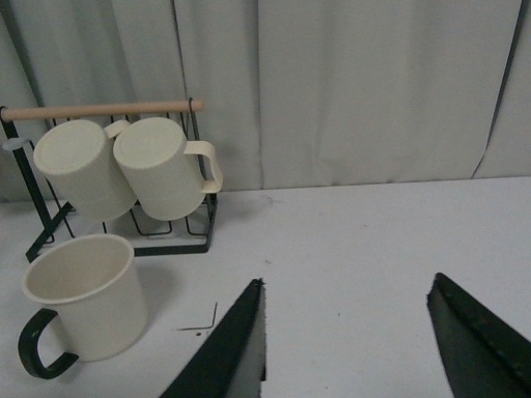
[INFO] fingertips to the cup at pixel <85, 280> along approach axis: 245 millimetres
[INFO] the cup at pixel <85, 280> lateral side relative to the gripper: left
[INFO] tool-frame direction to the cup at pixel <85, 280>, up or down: down
